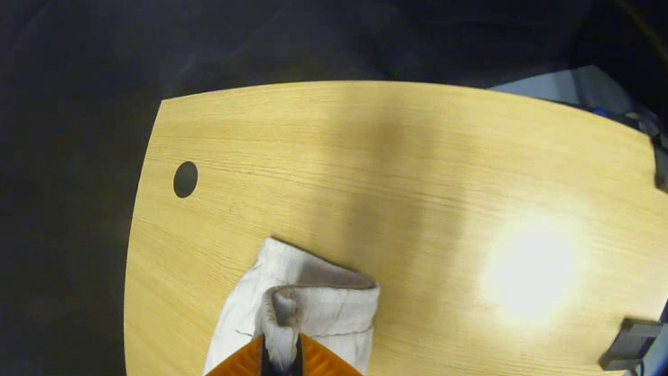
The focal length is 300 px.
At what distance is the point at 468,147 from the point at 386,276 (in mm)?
147

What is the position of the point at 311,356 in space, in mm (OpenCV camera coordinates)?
(-6, 84, 108)

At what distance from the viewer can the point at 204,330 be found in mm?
299

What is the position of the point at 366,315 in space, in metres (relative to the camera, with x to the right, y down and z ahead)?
(0.031, 0.115, 0.212)

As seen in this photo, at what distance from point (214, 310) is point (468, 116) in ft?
1.206

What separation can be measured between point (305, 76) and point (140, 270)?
547 mm

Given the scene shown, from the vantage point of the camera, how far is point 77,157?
28.5cm

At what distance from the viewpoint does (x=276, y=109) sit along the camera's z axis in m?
0.333

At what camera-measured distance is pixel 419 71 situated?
688mm

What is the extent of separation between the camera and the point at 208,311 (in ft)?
0.993

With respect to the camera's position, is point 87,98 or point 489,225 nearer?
point 489,225

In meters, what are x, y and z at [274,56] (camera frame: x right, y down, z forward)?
(-0.106, -0.308, 0.528)

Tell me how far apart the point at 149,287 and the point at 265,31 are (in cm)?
56.7

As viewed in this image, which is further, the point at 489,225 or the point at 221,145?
the point at 221,145

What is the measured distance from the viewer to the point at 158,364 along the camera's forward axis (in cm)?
32.4

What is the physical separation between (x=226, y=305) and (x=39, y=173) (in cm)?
31.8

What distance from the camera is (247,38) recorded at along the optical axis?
0.474 m

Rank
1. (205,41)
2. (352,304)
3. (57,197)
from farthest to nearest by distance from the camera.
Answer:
(205,41), (57,197), (352,304)

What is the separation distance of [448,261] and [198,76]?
52.6 centimetres

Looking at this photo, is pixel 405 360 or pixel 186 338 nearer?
pixel 405 360

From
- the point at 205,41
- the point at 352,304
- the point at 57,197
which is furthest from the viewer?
the point at 205,41

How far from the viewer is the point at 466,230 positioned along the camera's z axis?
0.223 meters

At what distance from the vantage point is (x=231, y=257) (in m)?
0.307
